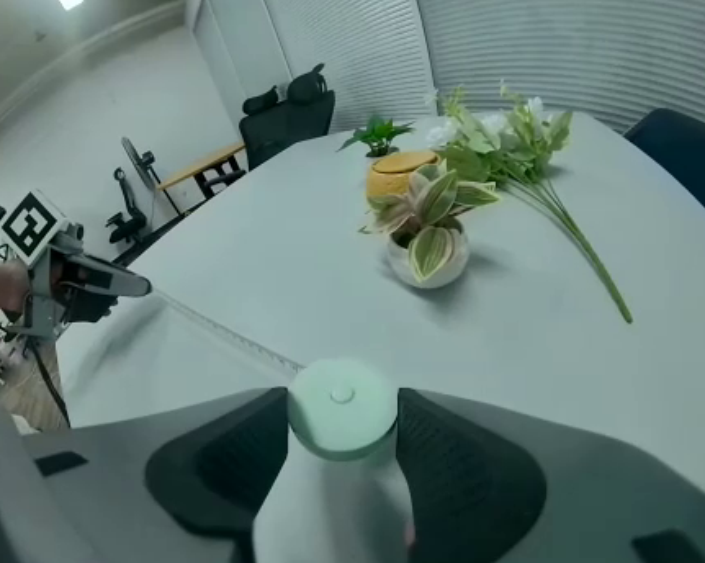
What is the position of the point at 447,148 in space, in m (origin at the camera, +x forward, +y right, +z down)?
(0.276, 0.121, -0.166)

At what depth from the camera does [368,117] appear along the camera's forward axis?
1.170m

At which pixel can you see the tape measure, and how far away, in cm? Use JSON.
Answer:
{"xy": [341, 413], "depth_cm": 10.1}

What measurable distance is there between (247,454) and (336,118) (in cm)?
168.8

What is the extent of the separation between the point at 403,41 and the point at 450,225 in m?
1.090

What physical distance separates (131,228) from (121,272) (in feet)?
12.202

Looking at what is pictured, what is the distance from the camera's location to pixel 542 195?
243mm

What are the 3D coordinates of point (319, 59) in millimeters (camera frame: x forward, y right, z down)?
(1118, -176, -1282)

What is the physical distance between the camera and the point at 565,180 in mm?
254

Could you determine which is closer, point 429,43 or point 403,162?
point 403,162

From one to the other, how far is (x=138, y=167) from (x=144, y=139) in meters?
0.461

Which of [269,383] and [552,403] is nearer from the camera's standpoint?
[552,403]

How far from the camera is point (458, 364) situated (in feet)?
0.481

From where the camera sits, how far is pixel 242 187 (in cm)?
60.3

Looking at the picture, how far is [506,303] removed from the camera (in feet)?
0.548

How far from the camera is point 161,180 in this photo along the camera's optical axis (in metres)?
2.741

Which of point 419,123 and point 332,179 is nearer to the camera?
point 332,179

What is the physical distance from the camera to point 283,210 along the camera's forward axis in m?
0.396
